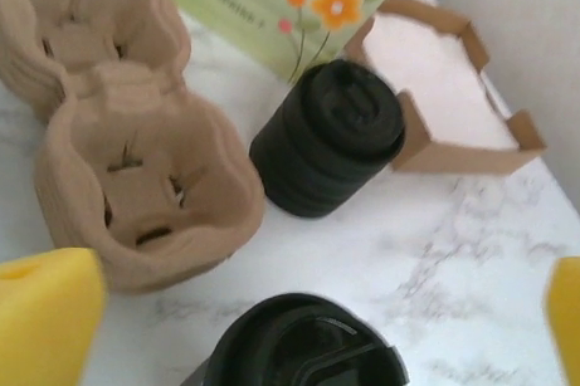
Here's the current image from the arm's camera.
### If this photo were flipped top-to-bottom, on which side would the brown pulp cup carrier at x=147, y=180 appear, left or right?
Left.

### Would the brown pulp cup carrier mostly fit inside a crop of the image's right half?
No.

